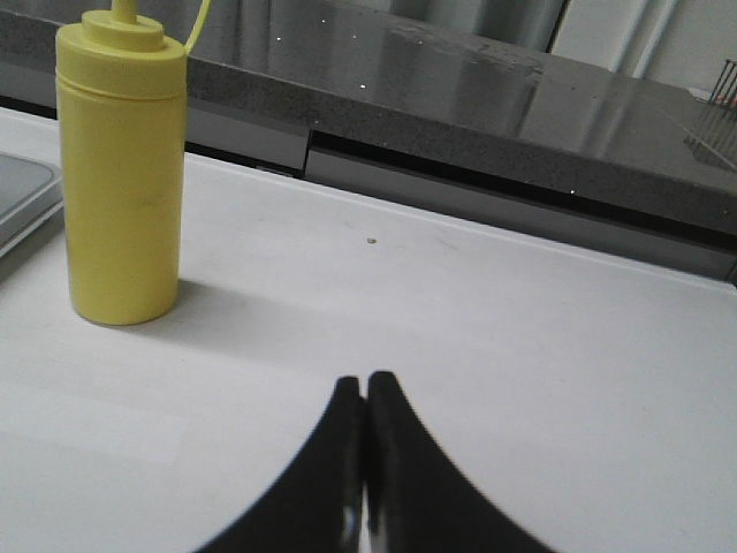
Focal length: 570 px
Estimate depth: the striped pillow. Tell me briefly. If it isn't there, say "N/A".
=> N/A
